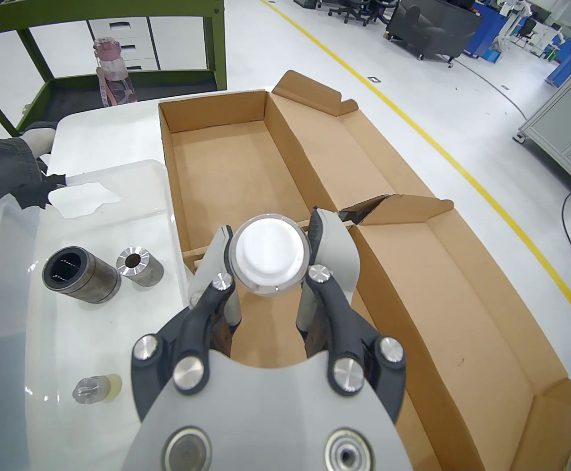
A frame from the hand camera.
(1) What's the depth to the bushing near (140,267) in cm? Roughly is fine. Spell it out.
Solution: Twenty-five centimetres.
(2) The white table near (112,121) is how far from the camera in cm? Roughly is fine. Spell it out.
Solution: Forty-four centimetres.
(3) What is the depth value of the spot at (105,383) in cm? Roughly is fine. Spell it out.
Solution: Twenty-one centimetres.
(4) what depth is the pink bottle near (112,74) at
Give it in cm. Roughly is fine. Spell it out.
Solution: Sixty-six centimetres.
(5) How far away from the viewer does the tray near (166,187) sit in cm? Roughly is fine. Spell it out.
Solution: Twenty-five centimetres.
(6) Can you tell if the dark bearing near (81,276) is more than 50 centimetres away from the camera? (yes/no)
Solution: No.
(7) How far apart are the pin near (95,389) and the pink bottle near (112,74) in real space, point to point in cm? Roughly is fine. Spell it out.
Solution: Eighty-nine centimetres.
(8) From where the camera sits, does the pin near (95,389) lie nearer than the spot at (314,26)? (yes/no)
Solution: Yes.
